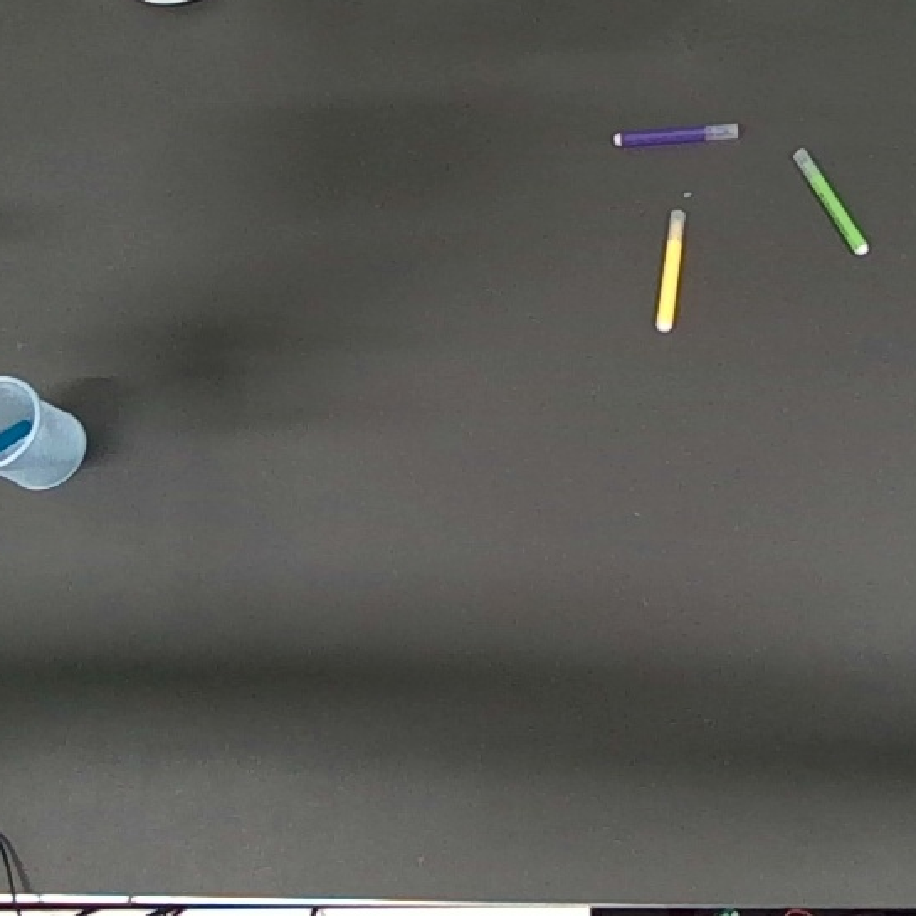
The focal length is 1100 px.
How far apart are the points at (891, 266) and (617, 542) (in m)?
0.392
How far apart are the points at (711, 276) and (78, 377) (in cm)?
65.1
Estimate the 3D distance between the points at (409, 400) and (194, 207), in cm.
32.8
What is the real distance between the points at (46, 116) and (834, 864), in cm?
110.1
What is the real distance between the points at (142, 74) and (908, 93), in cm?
85.0
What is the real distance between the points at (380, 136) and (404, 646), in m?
0.534
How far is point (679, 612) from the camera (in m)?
1.007
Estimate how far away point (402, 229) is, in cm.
116.0
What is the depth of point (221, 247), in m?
1.157
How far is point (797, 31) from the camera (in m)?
1.216
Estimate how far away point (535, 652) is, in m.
1.001
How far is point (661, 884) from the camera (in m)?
0.931
